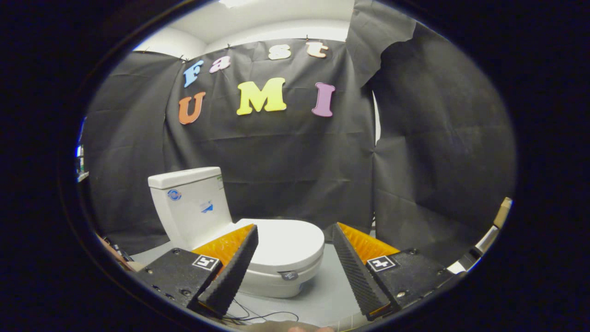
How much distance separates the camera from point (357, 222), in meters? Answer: About 1.042 m from the camera.
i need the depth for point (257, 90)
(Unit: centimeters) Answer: The camera is 96.8 cm from point (257, 90).
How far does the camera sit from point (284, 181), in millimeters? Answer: I'd estimate 1154 mm.
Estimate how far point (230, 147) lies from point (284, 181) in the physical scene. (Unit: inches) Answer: 21.1 in
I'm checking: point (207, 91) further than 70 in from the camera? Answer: No.
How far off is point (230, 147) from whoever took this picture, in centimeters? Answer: Roughly 108.7 cm from the viewpoint.
